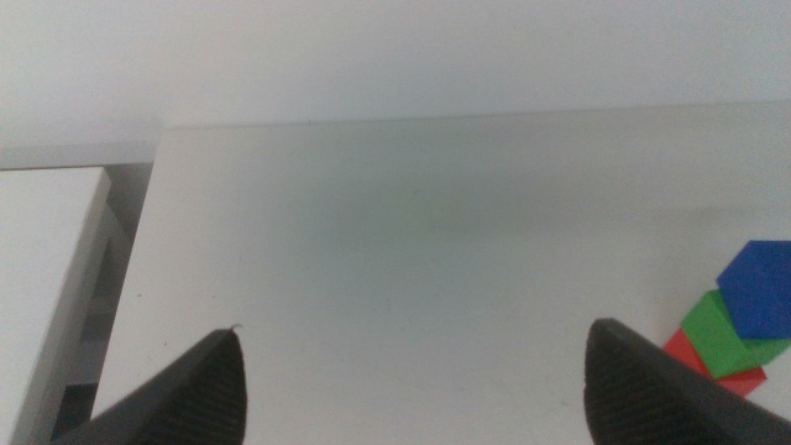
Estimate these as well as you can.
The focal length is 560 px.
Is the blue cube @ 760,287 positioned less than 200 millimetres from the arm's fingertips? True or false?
false

